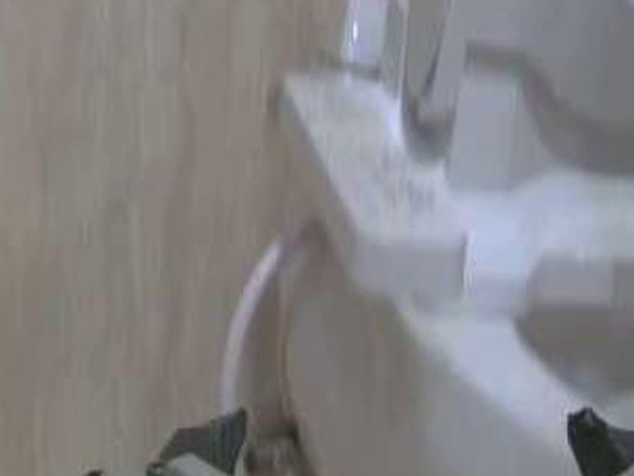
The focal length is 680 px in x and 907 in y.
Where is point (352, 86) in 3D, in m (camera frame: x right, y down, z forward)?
(0.035, -0.108, 0.642)

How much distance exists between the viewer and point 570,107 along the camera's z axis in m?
0.561

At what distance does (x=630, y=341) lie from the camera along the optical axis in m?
0.609

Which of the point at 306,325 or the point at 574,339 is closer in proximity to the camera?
the point at 574,339

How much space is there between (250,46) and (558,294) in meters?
0.381

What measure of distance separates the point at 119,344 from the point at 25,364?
9.7 cm

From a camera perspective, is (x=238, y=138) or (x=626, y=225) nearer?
(x=626, y=225)

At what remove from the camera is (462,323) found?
49.6 cm

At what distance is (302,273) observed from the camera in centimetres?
70.8

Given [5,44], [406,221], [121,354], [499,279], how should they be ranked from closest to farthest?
1. [406,221]
2. [499,279]
3. [5,44]
4. [121,354]

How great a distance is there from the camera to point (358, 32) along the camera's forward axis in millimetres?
700

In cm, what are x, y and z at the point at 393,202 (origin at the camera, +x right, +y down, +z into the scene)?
(4.6, -1.5, 39.6)

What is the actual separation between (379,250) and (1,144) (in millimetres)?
481

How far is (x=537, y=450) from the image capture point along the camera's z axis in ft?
1.221

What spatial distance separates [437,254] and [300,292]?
36.5 centimetres

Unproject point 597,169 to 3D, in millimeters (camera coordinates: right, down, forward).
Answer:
(255, -46, 590)

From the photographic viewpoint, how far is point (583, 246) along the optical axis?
0.561m

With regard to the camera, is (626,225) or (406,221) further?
(626,225)

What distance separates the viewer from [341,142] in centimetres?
49.4

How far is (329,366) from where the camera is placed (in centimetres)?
65.2

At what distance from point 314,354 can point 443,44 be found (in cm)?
28.5

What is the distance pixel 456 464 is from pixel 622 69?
298 mm

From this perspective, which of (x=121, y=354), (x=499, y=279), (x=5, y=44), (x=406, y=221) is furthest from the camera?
(x=121, y=354)
